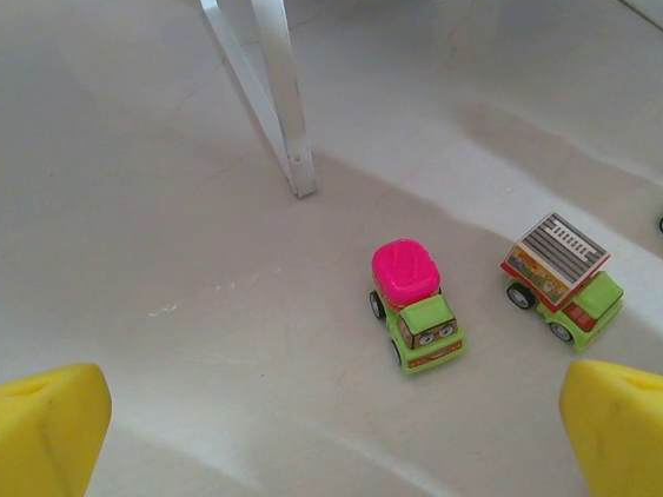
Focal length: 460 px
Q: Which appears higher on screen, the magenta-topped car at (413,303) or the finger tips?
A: The magenta-topped car at (413,303).
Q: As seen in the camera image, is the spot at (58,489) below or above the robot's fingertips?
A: Below.
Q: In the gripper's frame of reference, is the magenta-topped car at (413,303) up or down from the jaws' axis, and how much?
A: 4.4 cm down.
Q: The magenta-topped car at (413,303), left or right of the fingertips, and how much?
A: 3.4 cm right.
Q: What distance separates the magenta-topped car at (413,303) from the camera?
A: Approximately 19.1 cm.
